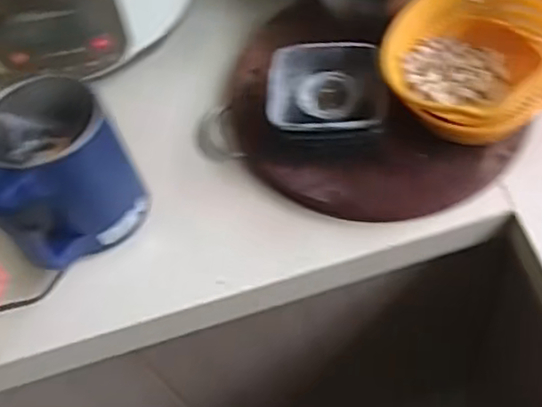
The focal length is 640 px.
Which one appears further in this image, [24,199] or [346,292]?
[346,292]

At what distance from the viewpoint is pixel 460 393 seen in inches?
49.81

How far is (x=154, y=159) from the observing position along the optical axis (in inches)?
30.44

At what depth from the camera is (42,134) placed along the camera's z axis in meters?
0.629

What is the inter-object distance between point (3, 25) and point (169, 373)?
1.542 ft

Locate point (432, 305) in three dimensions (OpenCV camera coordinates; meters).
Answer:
(0.334, 0.209, 1.303)

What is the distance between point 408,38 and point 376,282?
307 millimetres

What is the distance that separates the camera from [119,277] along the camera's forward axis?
705 millimetres

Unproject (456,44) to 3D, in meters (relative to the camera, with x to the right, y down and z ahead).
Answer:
(0.202, -0.174, 0.664)

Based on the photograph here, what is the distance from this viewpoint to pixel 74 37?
2.438 ft

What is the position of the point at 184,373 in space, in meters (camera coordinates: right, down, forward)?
(-0.102, 0.217, 0.915)

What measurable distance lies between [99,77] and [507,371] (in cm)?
90.9

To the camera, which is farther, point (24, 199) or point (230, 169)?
point (230, 169)

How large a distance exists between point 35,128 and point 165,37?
0.247m

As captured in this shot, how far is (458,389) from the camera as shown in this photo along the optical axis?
1269 mm

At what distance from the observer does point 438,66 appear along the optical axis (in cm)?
64.1

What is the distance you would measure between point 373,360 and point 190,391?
491 millimetres

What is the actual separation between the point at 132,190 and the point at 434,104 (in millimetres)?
310

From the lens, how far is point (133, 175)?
672mm

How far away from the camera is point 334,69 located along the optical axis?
0.713 m
